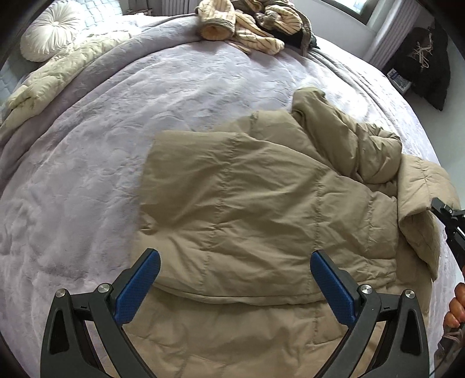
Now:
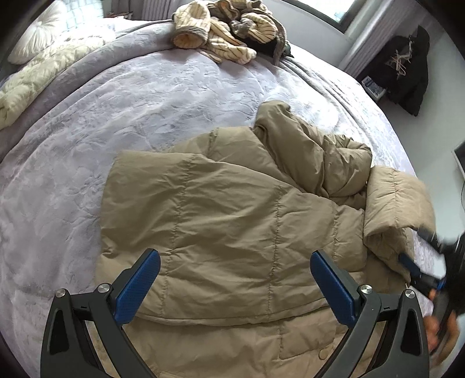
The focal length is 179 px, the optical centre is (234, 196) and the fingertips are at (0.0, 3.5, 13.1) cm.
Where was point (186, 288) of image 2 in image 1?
[230, 263]
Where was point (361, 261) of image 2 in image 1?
[392, 248]
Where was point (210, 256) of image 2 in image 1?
[255, 231]
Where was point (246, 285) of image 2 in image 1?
[289, 261]
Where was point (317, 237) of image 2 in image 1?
[354, 220]
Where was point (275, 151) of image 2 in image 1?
[313, 135]
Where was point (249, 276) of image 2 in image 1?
[292, 253]
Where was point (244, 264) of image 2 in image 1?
[288, 240]
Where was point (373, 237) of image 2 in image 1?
[405, 220]
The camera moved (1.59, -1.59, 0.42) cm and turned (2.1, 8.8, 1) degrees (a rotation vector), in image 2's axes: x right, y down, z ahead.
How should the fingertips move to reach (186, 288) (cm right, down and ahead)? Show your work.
In image 1: (230, 263)
Lens distortion: too large to triangulate
Depth by eye ≈ 13.9 cm
Right of the camera ≈ -4.2 cm
Down from the camera ≈ 8.0 cm
From the fingertips = (right, down, depth) − fingertips = (-4.2, 8.0, 13.9) − (0.0, 3.5, 13.1) = (-4.2, 4.5, 0.8) cm
Between the fingers? no
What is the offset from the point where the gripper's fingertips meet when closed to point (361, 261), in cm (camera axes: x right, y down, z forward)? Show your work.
In image 1: (392, 248)
Lens distortion: too large to triangulate
Depth by eye ≈ 19.6 cm
Right of the camera ≈ 18.1 cm
Down from the camera ≈ 9.3 cm
From the fingertips = (right, down, depth) − fingertips = (18.1, 9.3, 19.6) − (0.0, 3.5, 13.1) = (18.1, 5.8, 6.5) cm
Between the fingers? no
